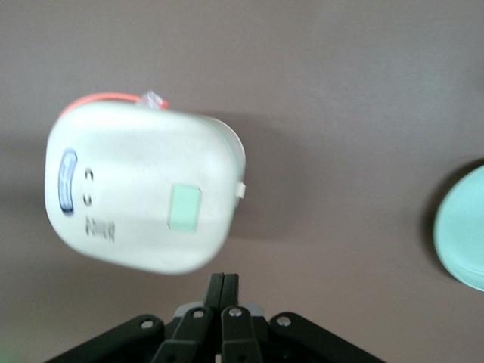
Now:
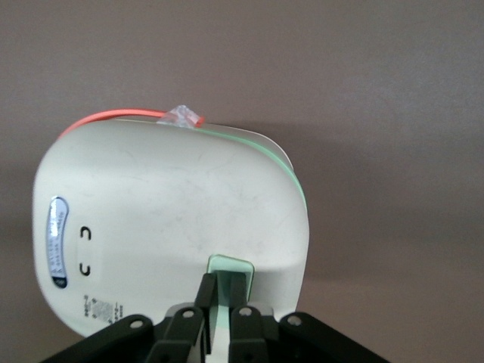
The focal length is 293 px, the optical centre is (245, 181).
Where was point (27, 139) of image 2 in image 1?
[31, 119]
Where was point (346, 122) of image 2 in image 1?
[288, 114]
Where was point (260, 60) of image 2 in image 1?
[222, 62]
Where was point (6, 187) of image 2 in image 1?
[11, 159]
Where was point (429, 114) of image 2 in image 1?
[350, 110]
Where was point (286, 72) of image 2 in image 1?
[242, 73]
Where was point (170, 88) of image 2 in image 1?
[150, 82]
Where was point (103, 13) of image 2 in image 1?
[98, 19]
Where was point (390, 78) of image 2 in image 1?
[321, 81]
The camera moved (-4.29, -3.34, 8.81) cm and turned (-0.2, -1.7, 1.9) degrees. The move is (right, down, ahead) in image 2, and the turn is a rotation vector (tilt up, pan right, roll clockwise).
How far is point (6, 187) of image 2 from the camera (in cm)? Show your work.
In image 1: (11, 159)
Lens distortion: small
With the camera's turn undone = (11, 159) rotated by (0.2, 1.7, -1.9) degrees = (24, 166)
Parallax in y = 166 - 187 = -21 px
Pixels from centre = 166 - 181 = -15 px
Depth = (focal length * move down - pixels from centre * move ahead) / parallax = (293 * (-3.34) - (-15) * 8.81) / (-21) = (-978.62 - (-132.15)) / (-21) = -846.47 / (-21) = 40.3 cm
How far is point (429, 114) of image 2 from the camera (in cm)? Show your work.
In image 1: (350, 110)
Lens distortion: small
With the camera's turn undone = (350, 110) rotated by (0.2, 1.7, -1.9) degrees = (358, 104)
Parallax in x = 358 - 429 = -71 px
Pixels from centre = 358 - 245 = 113 px
Depth = (focal length * move right - pixels from centre * move ahead) / parallax = (293 * (-4.29) - 113 * 8.81) / (-71) = (-1256.97 - 995.53) / (-71) = -2252.5 / (-71) = 31.7 cm
